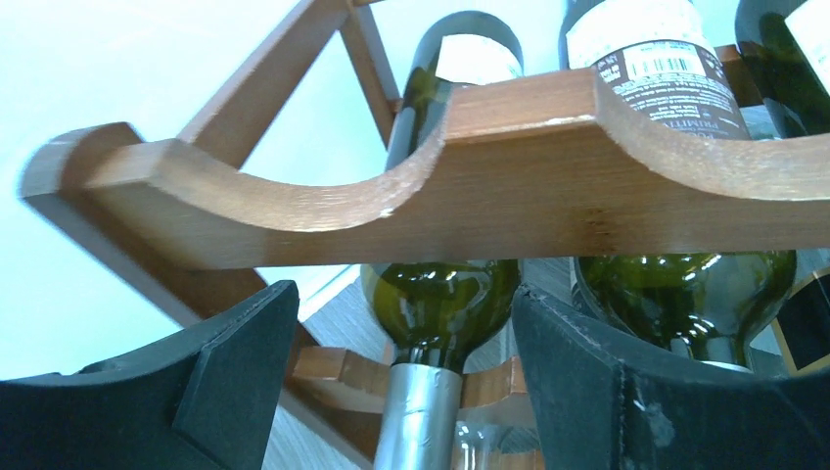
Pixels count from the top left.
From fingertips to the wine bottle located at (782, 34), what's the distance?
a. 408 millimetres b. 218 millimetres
b
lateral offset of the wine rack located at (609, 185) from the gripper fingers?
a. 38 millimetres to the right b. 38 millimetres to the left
a
